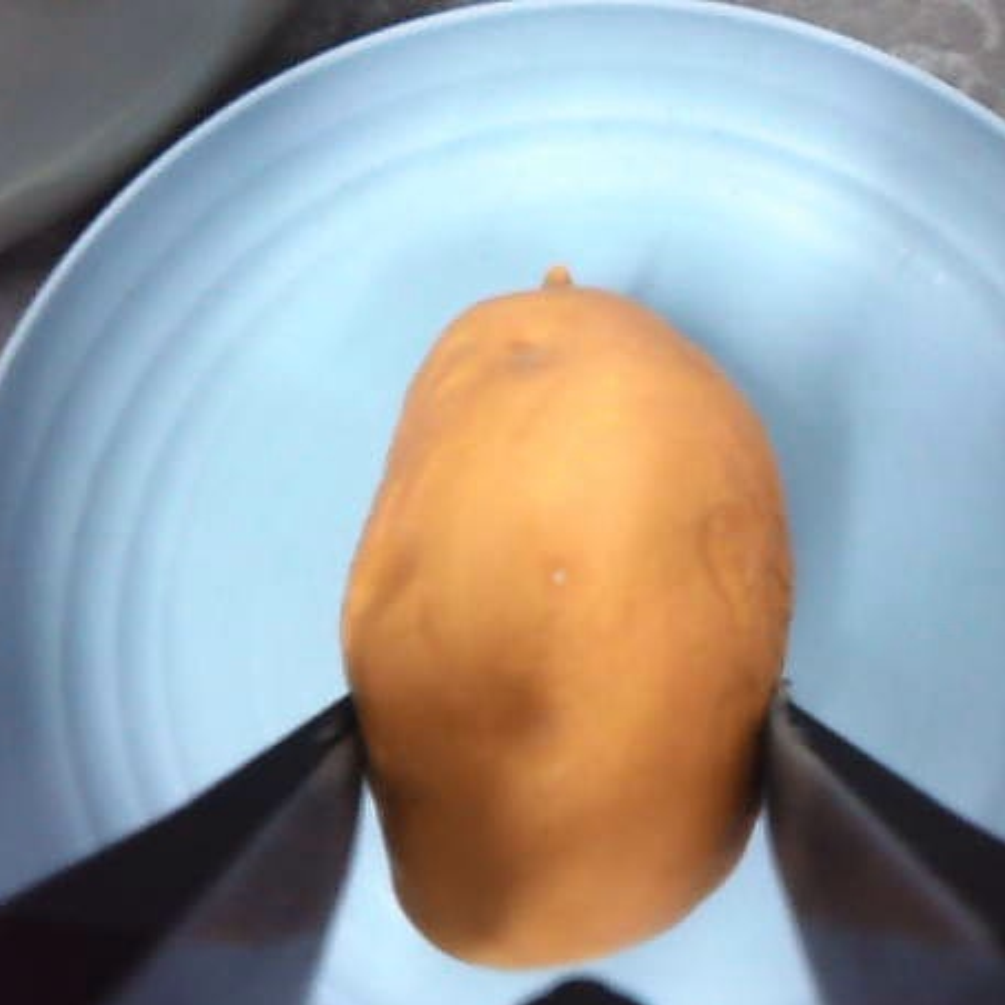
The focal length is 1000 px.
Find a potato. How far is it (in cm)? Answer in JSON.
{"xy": [564, 622], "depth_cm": 10.4}
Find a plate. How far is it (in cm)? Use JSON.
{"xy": [995, 404], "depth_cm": 16.9}
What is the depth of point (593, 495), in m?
0.11
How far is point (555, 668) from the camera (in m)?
0.10
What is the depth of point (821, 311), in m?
0.18
